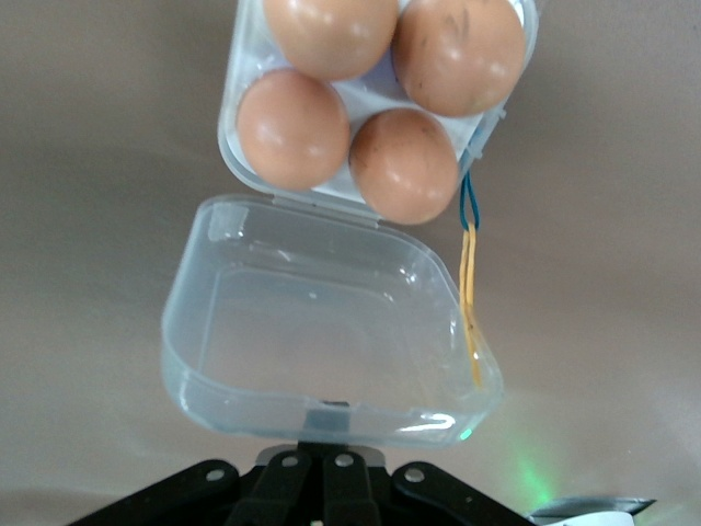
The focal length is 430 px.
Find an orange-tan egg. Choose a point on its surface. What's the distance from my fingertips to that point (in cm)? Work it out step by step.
Where the fingertips would meet: at (327, 428), depth ≈ 16.4 cm
Orange-tan egg: at (294, 129), depth ≈ 14.2 cm
Ahead = object depth − fingertip depth = 14.2 − 16.4 = -2.2 cm
Right of the fingertips ≈ -1.0 cm
Down from the fingertips ≈ -10.9 cm
Distance = √(ahead² + right² + down²) = √((-2.2)² + (-1.0)² + (-10.9)²) = 11.2 cm
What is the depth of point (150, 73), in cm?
17.5
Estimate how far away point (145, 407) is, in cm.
31.9
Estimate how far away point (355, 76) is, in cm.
13.7
